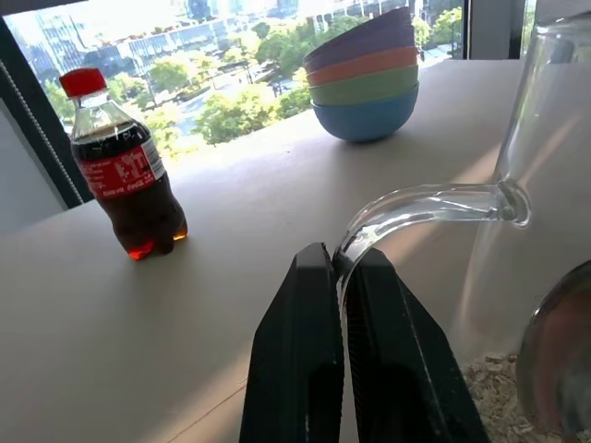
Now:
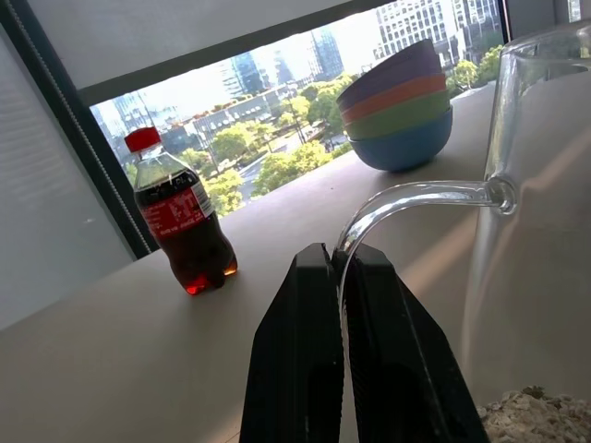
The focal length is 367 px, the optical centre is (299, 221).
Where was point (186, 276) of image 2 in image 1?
[131, 240]
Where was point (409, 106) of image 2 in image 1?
[377, 78]
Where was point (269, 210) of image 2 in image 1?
[219, 167]
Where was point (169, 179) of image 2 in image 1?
[115, 133]
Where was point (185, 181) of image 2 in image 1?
[133, 136]
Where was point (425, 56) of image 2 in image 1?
[399, 28]
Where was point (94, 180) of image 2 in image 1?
[8, 106]
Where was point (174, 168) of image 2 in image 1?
[120, 120]
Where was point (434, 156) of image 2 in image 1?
[395, 131]
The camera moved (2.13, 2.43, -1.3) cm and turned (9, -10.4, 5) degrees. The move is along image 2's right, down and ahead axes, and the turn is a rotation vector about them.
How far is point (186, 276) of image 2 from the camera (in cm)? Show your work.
Same point in image 1: (131, 240)
Lens distortion: small
Without the rotation = (131, 240) rotated by (-9, 10.4, -5) degrees = (208, 307)
Parallax in y = 307 - 276 = 31 px
Pixels from centre = 307 - 221 = 86 px
Depth = (focal length * move down - pixels from centre * move ahead) / parallax = (367 * 2.43 - 86 * (-1.3)) / 31 = (891.81 - (-111.8)) / 31 = 1003.61 / 31 = 32.4 cm
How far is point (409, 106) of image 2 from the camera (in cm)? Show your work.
Same point in image 1: (377, 78)
Lens distortion: small
Without the rotation = (377, 78) rotated by (-9, 10.4, -5) degrees = (434, 126)
Parallax in x = 434 - 409 = 25 px
Pixels from centre = 434 - 299 = 135 px
Depth = (focal length * move right - pixels from centre * move ahead) / parallax = (367 * 2.13 - 135 * (-1.3)) / 25 = (781.71 - (-175.5)) / 25 = 957.21 / 25 = 38.3 cm
